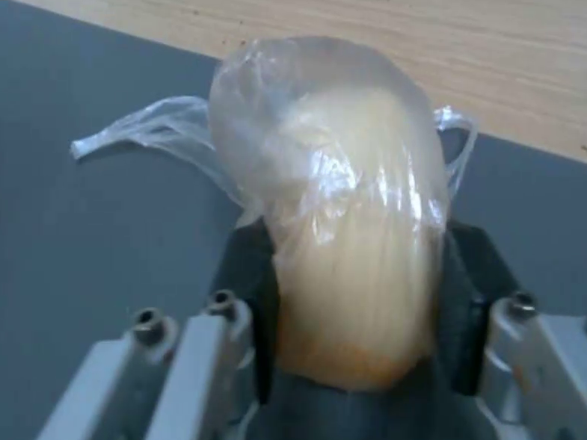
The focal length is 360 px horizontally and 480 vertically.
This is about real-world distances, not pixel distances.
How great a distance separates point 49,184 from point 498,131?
0.684 feet

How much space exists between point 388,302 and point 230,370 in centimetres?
4.7

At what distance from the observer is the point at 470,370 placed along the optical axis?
87 mm

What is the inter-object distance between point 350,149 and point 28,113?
182mm

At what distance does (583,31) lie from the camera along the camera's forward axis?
21.5cm

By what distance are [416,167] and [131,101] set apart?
15.7 cm

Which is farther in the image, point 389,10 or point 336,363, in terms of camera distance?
point 389,10

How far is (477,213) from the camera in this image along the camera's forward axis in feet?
0.458

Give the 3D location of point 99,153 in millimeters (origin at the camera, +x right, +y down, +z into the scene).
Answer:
(-92, -24, 180)

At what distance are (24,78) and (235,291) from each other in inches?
7.99

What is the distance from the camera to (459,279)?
9.2cm

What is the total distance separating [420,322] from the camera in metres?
0.103

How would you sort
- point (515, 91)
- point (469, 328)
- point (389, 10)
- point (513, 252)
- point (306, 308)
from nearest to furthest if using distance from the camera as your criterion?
1. point (469, 328)
2. point (306, 308)
3. point (513, 252)
4. point (515, 91)
5. point (389, 10)

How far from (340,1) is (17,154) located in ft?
0.666

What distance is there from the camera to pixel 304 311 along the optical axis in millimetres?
107

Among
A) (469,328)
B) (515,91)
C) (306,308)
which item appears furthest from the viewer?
(515,91)

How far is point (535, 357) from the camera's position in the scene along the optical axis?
0.071m

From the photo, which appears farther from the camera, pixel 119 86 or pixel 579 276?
pixel 119 86

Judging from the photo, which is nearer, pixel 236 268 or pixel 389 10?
pixel 236 268

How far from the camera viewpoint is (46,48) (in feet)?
0.774

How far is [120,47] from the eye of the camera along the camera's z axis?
231 millimetres

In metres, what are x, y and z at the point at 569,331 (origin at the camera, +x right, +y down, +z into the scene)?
(0.055, 0.017, 0.068)

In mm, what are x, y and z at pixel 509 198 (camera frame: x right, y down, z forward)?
(89, -7, 143)
